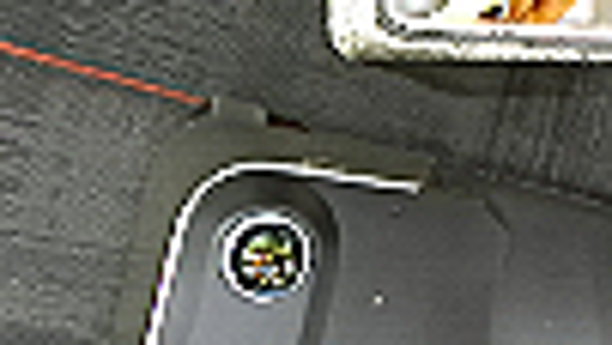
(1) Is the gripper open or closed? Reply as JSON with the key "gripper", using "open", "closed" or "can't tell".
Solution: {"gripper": "can't tell"}
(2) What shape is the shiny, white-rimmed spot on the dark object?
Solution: The white-rimmed spot is round.
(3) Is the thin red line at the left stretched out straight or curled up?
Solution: Stretched out straight
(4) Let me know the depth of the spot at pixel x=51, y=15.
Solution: roughly 54.5 centimetres
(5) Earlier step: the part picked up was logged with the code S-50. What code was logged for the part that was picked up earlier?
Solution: S-50
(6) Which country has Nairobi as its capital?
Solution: Nairobi is the capital of Kenya.
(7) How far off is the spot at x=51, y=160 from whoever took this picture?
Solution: roughly 56.5 centimetres
